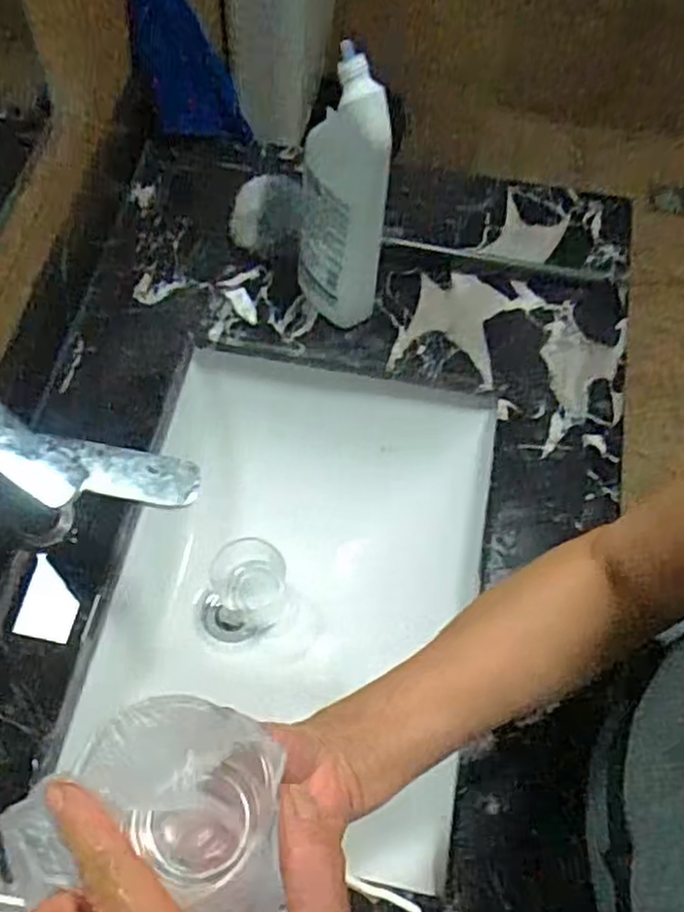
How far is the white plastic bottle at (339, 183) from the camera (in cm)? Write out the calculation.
Opposite edges: (359, 51), (328, 323)
True span ≈ 23.5 cm
Span in pixels = sqrt((359 - 328)^2 + (323 - 51)^2) = 274 px
Focal length ≈ 730 px
Distance = focal length * true span / span in pixels = 730 * 23.5 / 274 = 62.6 cm
